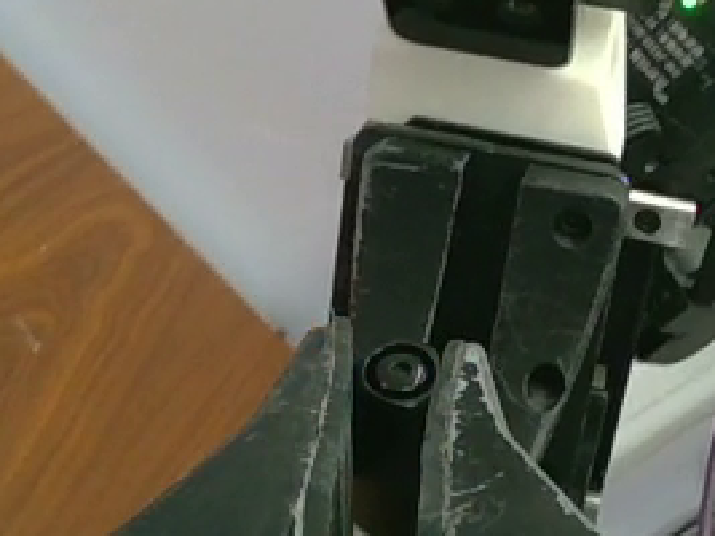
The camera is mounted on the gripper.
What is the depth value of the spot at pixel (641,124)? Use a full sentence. In camera coordinates, the spot at pixel (641,124) has a depth of 28 cm.
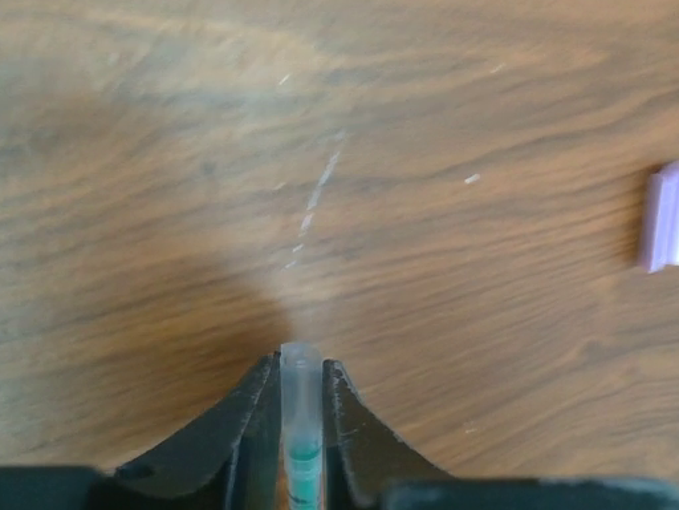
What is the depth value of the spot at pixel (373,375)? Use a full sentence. In camera coordinates, the spot at pixel (373,375) has a depth of 18 cm.
